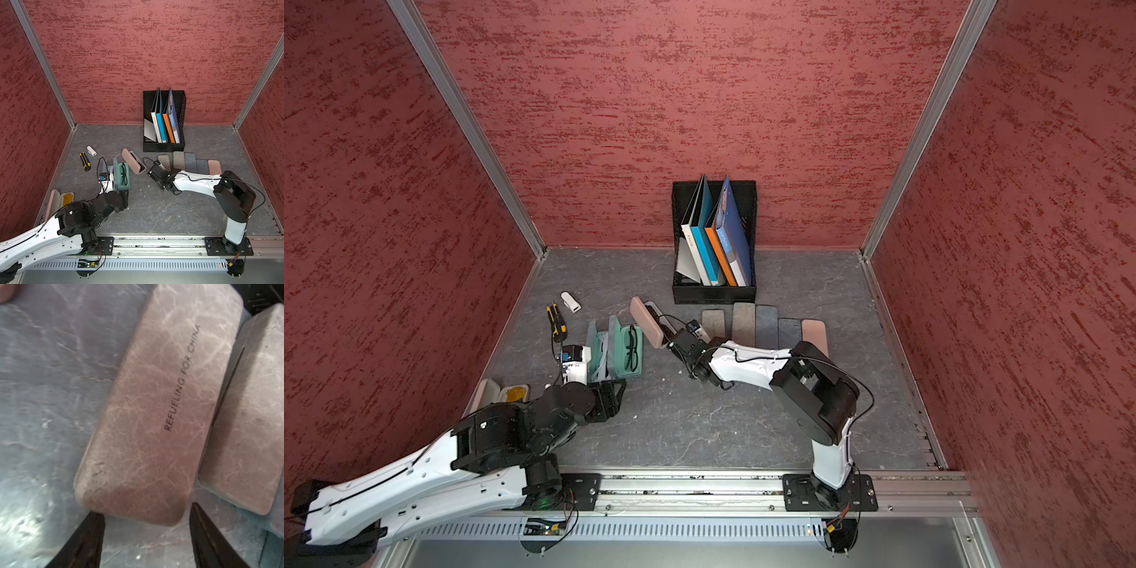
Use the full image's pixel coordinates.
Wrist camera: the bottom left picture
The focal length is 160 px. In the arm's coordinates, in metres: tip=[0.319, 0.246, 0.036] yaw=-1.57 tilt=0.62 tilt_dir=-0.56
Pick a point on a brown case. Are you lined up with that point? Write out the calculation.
Brown case: pixel (153, 412)
Where the gripper would land if lowered straight down: (147, 514)
Offset right in the image ~ -0.001 m
Offset up in the image ~ 0.056 m
Image right, in the arm's axes = (cos(yaw), sin(yaw)) = (cos(-1.57), sin(-1.57)) = (0.001, -1.000)
Image up, in the arm's axes = (-sin(yaw), cos(yaw)) = (1.000, 0.001)
Move = offset right * image right + offset up * image up = -0.001 * (0.001, -1.000) + 0.056 * (1.000, 0.001) = (0.056, 0.001) m
Goal = tip + move = (0.319, 0.246) + (0.056, 0.001) = (0.375, 0.247) m
Length of the move = sqrt(0.056**2 + 0.001**2) = 0.056 m
Lined up (within 0.02 m)? 0.056 >= 0.02, so no
